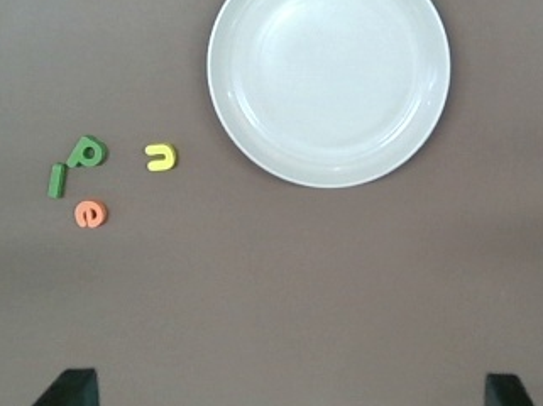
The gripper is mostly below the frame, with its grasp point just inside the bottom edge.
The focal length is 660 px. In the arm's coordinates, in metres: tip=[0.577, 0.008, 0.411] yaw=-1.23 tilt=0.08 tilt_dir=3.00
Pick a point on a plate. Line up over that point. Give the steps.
Plate: pixel (327, 44)
Where the gripper would land: (340, 130)
Gap right in the picture: about -0.010 m
Gap up in the picture: about 0.074 m
Picture right, in the arm's axes = (cos(yaw), sin(yaw)) = (cos(-1.23), sin(-1.23)) = (0.334, -0.942)
Picture up, in the arm's axes = (-sin(yaw), cos(yaw)) = (0.942, 0.334)
Move = gap right * picture right + gap up * picture up = -0.010 * (0.334, -0.942) + 0.074 * (0.942, 0.334) = (0.066, 0.034) m
Target = tip + move = (0.577, 0.008) + (0.066, 0.034) = (0.643, 0.042) m
Length of the move = sqrt(0.066^2 + 0.034^2) = 0.074 m
Lined up to begin with (within 0.02 m)? 0.074 >= 0.02, so no
